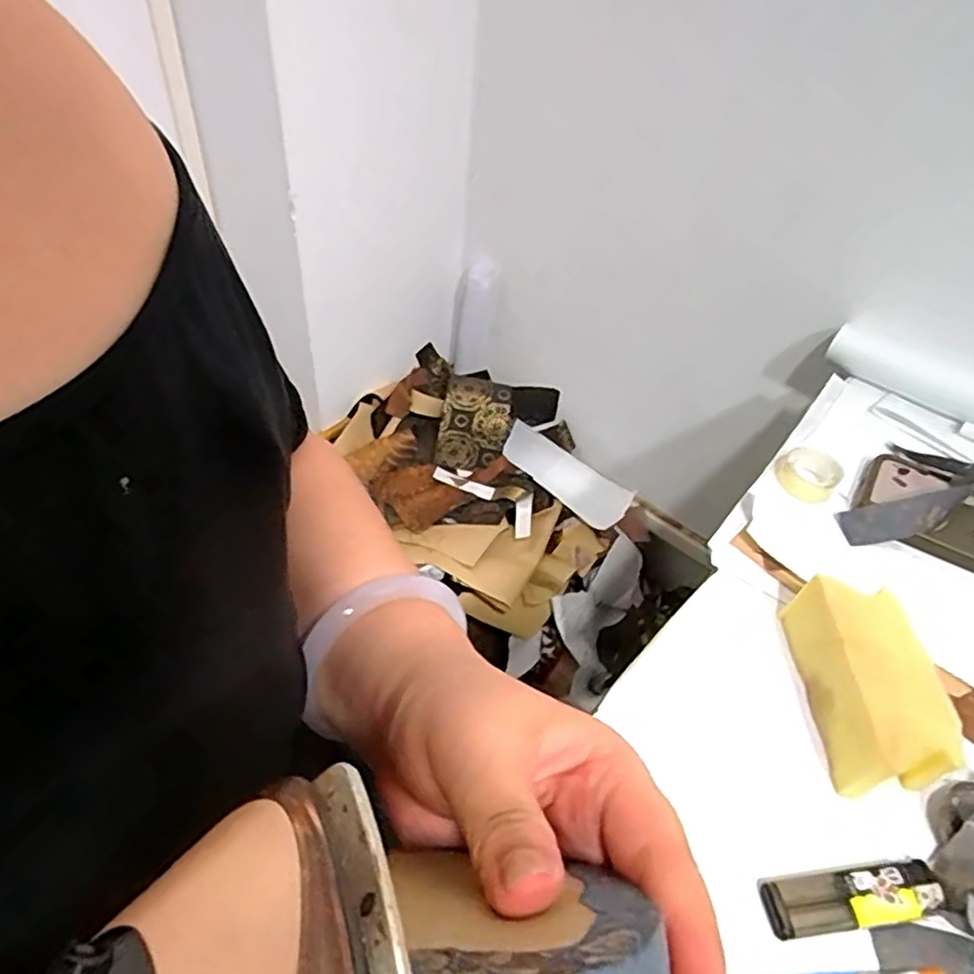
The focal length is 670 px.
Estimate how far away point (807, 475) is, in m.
0.477
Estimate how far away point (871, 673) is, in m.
0.340
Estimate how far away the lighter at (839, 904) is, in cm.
30.4
